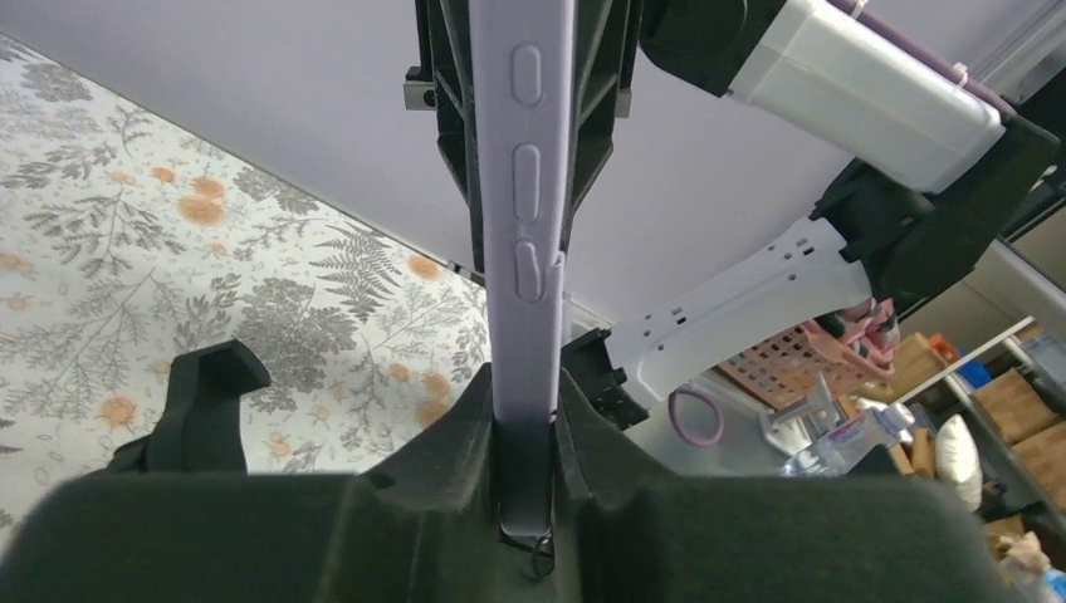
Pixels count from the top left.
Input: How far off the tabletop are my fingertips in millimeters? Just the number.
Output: 296
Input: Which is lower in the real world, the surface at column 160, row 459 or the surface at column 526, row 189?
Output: surface at column 160, row 459
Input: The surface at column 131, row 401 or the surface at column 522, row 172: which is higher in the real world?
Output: surface at column 522, row 172
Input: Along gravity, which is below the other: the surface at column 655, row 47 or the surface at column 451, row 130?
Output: surface at column 451, row 130
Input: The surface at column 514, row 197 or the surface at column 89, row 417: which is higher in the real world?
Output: surface at column 514, row 197
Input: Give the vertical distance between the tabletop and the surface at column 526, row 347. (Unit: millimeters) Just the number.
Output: 333
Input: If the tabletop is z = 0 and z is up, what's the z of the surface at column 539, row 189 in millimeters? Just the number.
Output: 359
